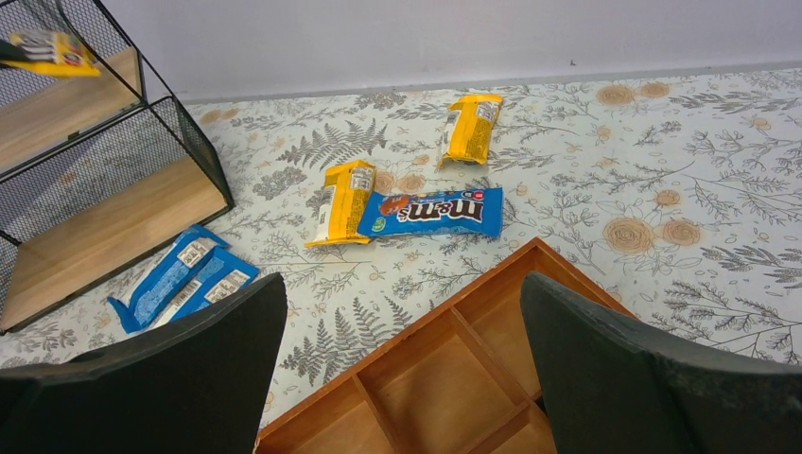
axial distance tip to the wooden tray seen at 454,378 (cm) ... 3.1
the wooden tray seen at 454,378 L/R ... right
